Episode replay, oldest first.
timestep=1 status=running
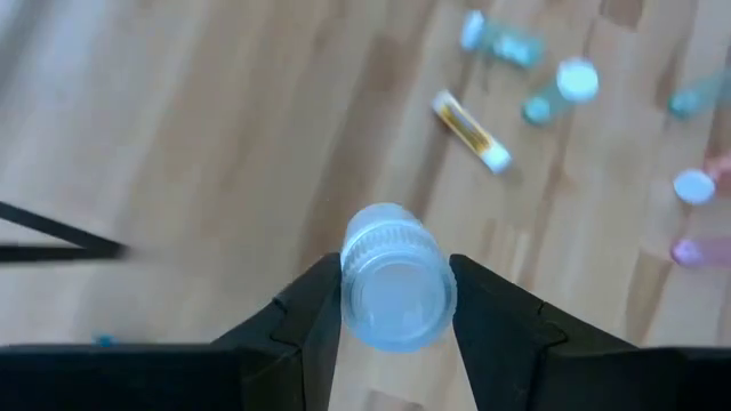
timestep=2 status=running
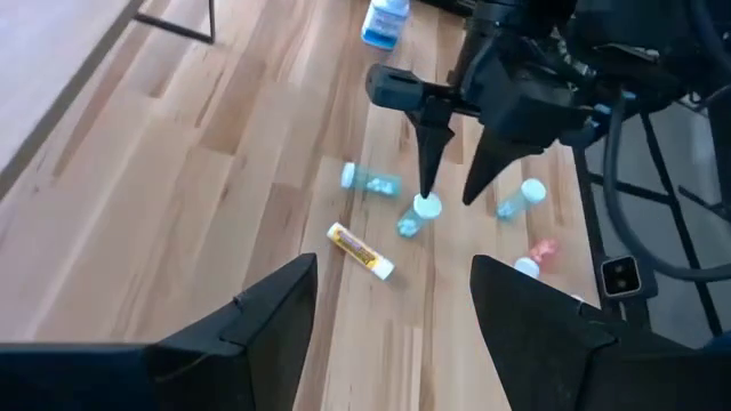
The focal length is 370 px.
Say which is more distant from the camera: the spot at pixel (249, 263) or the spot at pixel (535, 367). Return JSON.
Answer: {"value": "spot at pixel (249, 263)"}
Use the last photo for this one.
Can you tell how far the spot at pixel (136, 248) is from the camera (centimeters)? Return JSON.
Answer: {"value_cm": 31.9}
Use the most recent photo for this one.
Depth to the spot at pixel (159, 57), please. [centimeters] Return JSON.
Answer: {"value_cm": 40.9}
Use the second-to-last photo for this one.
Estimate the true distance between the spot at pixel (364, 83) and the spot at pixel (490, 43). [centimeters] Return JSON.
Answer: {"value_cm": 11.3}
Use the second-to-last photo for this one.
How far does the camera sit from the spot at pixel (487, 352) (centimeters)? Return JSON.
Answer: {"value_cm": 7.8}
